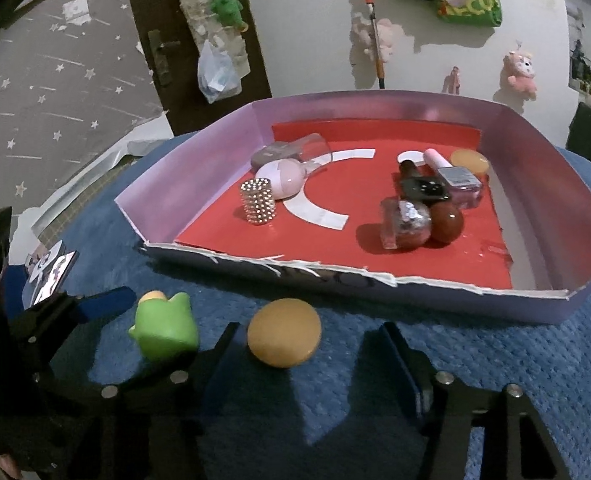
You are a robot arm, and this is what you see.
- distance camera to the flat tan disc at pixel column 284, row 332: 11.8 centimetres
- camera proximity the brown ball at pixel column 446, row 223 vs the spot at pixel column 284, row 113: The brown ball at pixel column 446, row 223
- the silver bead cylinder at pixel column 259, row 202 vs the lilac tray at pixel column 436, row 297 closest: The lilac tray
- lens-to-spot at pixel column 297, row 227 distance: 19.5 centimetres
- farther-by the spot at pixel column 118, row 106 vs the spot at pixel column 308, row 178: 34.8 centimetres
- lens-to-spot at pixel column 144, row 77 distance: 64.4 centimetres
